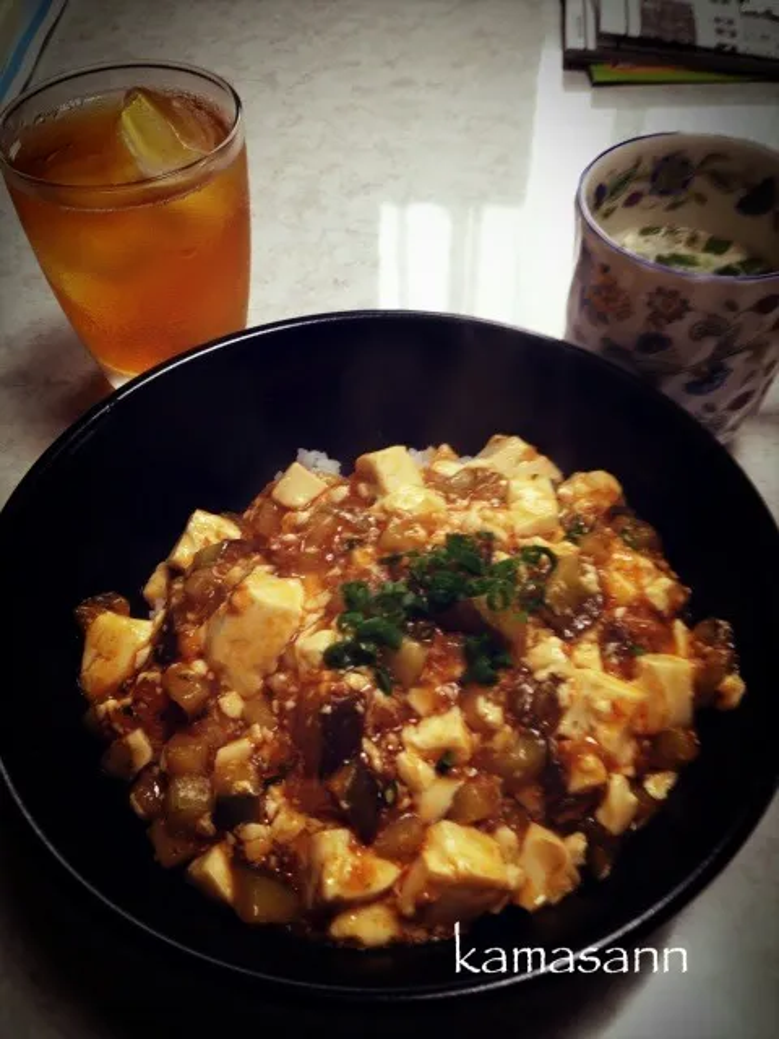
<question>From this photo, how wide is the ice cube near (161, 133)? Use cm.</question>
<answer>2.7 cm</answer>
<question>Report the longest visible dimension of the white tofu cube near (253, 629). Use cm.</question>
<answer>3.1 cm</answer>
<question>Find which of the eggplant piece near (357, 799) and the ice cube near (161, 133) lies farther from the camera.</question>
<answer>the ice cube</answer>
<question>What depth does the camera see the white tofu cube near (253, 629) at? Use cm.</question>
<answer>35.0 cm</answer>
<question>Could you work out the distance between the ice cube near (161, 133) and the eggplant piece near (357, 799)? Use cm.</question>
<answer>20.6 cm</answer>
